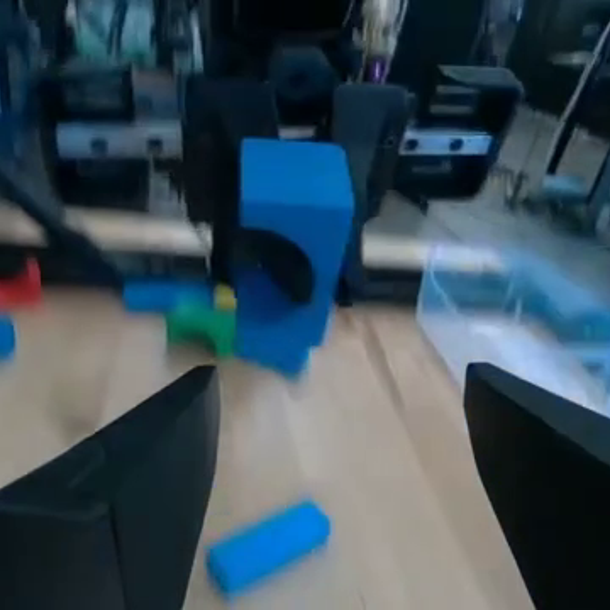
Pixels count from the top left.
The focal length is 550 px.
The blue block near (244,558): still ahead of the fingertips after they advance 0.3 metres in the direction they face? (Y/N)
N

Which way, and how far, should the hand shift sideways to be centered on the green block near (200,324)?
left: 0.087 metres

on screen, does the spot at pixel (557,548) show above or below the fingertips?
below

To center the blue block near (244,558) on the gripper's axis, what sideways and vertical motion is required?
left: 0.033 metres and down: 0.189 metres

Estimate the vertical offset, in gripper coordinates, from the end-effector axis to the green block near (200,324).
down: 0.136 metres

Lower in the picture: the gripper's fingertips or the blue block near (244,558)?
the blue block near (244,558)

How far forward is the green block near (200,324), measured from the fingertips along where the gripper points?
roughly 0.363 metres

